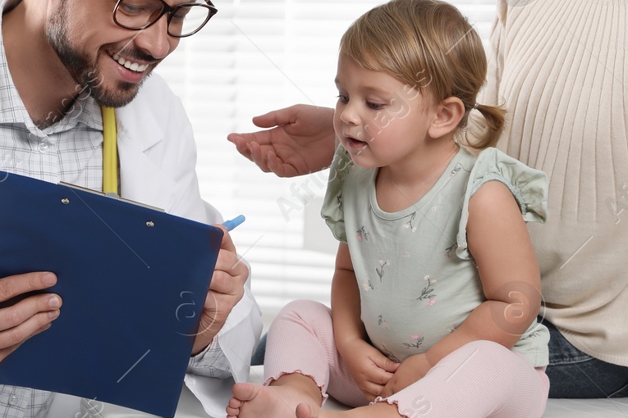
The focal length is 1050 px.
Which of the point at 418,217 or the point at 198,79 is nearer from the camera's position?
the point at 418,217

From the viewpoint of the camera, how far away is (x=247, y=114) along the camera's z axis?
11.1 feet

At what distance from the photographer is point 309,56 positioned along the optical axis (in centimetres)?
326

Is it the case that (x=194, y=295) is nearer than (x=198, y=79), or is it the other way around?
(x=194, y=295)

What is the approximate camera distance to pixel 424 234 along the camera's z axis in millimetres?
1366

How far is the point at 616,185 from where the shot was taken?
1434 millimetres

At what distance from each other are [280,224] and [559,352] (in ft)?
6.33

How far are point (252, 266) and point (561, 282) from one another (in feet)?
6.47

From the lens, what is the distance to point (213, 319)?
125 centimetres

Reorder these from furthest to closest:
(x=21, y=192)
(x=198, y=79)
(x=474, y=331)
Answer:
(x=198, y=79) → (x=474, y=331) → (x=21, y=192)

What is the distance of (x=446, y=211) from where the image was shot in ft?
4.46

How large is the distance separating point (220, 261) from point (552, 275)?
531mm

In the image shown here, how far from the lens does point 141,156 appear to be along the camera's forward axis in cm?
145

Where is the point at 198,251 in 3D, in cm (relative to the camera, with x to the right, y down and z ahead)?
(-12, 4, 109)

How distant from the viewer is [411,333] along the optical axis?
1.38 meters

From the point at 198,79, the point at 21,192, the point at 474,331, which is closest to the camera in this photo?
the point at 21,192

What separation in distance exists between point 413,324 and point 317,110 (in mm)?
399

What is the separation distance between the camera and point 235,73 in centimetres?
336

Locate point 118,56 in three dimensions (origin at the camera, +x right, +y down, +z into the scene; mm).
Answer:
(-247, -193, 1333)

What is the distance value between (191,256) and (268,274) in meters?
2.28

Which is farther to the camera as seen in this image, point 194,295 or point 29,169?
point 29,169

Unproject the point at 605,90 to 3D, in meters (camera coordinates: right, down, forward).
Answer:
(0.40, -0.16, 1.42)

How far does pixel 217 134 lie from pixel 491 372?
2.27 meters
